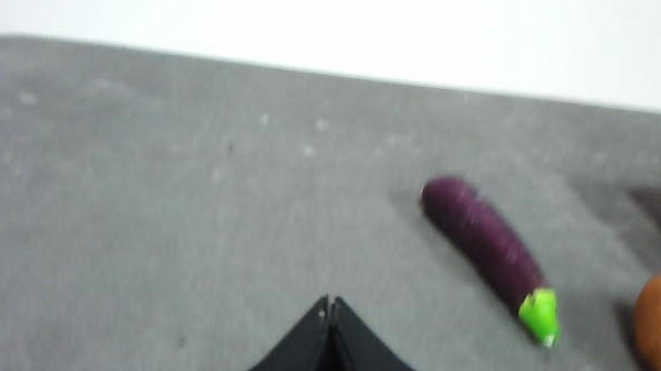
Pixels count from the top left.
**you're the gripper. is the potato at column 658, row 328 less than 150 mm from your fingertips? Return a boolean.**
False

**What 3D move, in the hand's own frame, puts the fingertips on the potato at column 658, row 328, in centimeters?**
The TCP reaches the potato at column 658, row 328 after a tool-frame translation of 19.7 cm right, 9.9 cm down and 14.3 cm forward.

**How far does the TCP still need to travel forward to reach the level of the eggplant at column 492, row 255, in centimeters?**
Looks like 20.9 cm.

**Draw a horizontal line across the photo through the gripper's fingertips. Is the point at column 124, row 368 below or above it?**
In the photo, the point at column 124, row 368 is below the gripper's fingertips.

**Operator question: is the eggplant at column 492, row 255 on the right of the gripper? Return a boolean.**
True

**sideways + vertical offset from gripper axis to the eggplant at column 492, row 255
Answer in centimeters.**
The gripper should go 11.6 cm right and 8.2 cm down.

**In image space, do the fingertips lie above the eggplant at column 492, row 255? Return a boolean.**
False.

